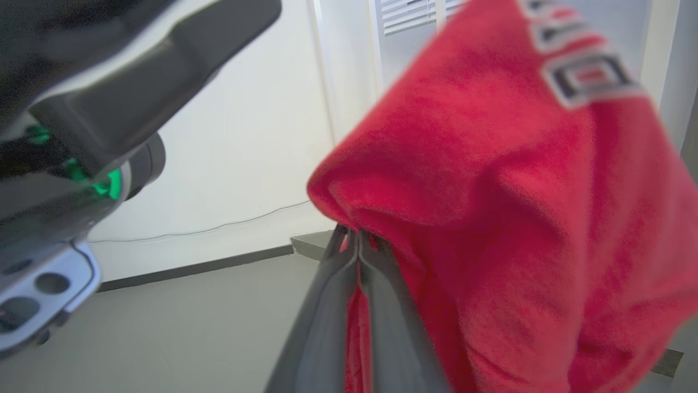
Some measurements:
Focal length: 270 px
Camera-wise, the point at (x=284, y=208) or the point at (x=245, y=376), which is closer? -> The point at (x=245, y=376)
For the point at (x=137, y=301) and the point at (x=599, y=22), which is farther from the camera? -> The point at (x=137, y=301)
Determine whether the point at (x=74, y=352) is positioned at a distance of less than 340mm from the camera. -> Nope
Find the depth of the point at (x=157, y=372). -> Around 677mm
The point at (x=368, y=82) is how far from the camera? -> Around 914mm
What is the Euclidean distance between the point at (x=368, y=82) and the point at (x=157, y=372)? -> Around 1055mm
